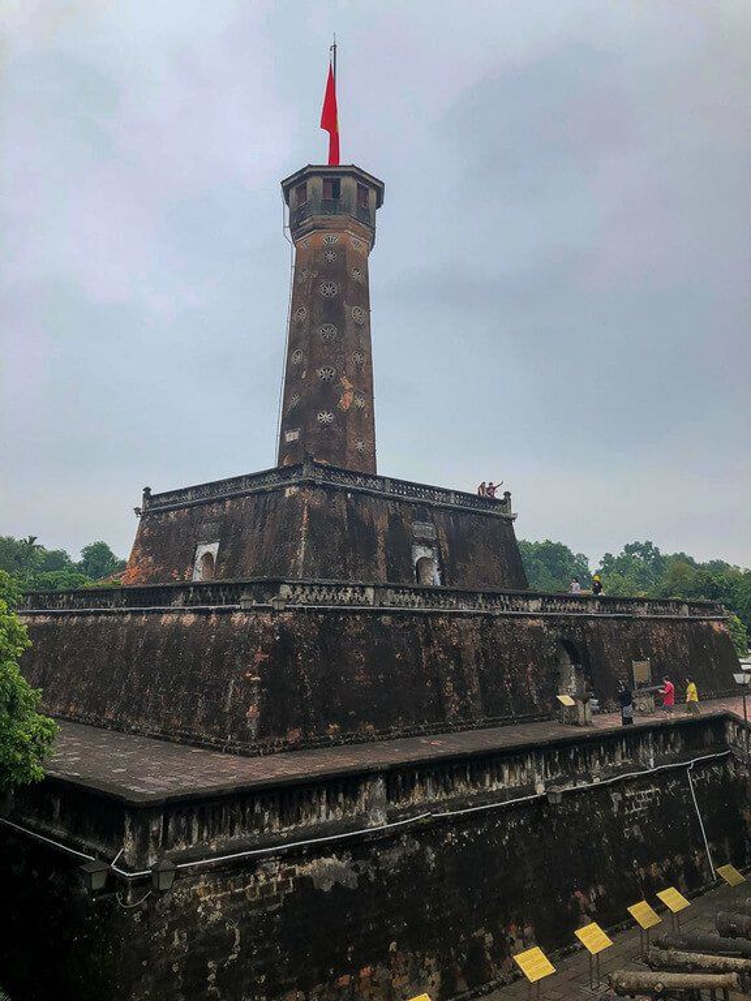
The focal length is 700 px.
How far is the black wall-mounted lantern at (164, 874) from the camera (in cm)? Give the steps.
Edge pixels: (164, 859), (164, 893)
True span ~ 35.7 cm
Apparent span = 893 - 859 = 34 px
Depth = focal length * true span / apparent span = 700 * 35.7 / 34 = 735.0 cm
